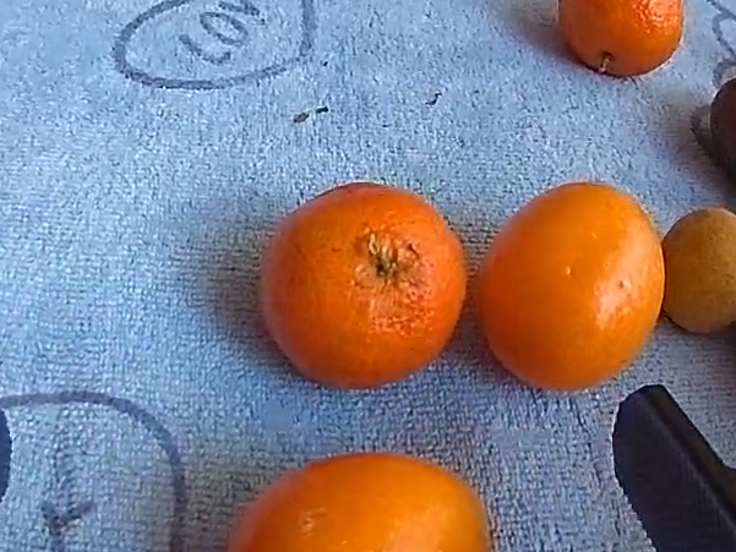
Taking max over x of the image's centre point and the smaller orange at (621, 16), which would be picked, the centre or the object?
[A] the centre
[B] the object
B
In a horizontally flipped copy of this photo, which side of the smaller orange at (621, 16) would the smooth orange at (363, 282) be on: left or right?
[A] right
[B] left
A
